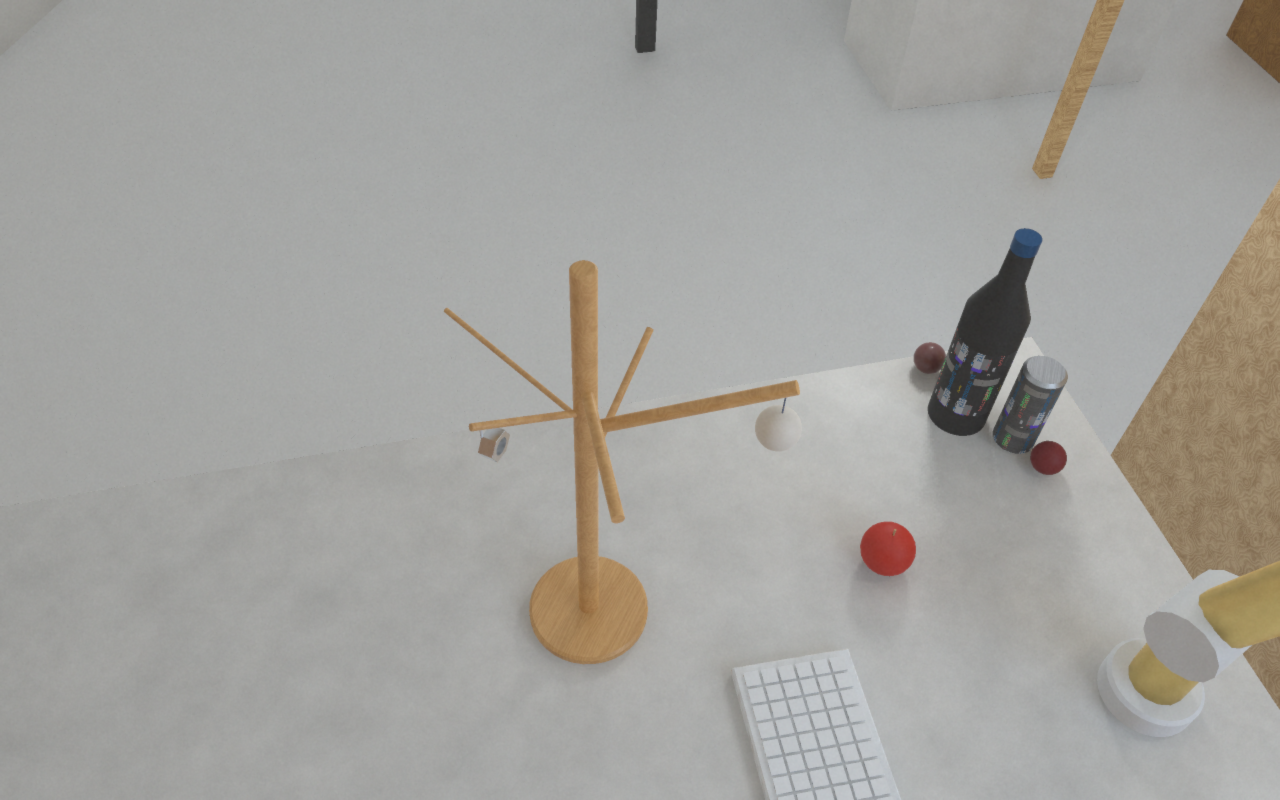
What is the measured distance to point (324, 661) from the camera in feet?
3.66

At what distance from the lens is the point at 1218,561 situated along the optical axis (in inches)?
62.11

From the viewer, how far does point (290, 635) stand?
1.13m

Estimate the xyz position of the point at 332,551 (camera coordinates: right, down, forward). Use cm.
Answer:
(-35.5, 17.5, 120.3)

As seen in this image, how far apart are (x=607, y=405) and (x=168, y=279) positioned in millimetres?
1083

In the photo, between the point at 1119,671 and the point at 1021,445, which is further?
the point at 1021,445

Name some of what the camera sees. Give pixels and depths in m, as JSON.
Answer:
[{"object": "can", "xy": [1029, 404], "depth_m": 1.253}, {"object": "ball", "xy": [929, 357], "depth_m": 1.381}]

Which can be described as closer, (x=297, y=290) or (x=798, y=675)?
(x=798, y=675)

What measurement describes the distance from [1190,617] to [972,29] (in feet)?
7.27

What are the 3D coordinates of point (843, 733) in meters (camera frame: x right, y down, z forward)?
(0.207, 0.340, 1.062)

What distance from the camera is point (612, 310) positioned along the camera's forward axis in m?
2.39

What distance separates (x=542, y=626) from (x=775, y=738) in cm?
27.3

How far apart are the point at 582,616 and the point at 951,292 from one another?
161.9cm

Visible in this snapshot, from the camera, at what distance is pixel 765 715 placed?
107.2 cm

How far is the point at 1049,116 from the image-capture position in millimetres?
2947

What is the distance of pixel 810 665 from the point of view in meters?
1.11

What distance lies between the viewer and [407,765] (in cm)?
104.5

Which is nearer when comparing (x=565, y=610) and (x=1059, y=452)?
(x=565, y=610)
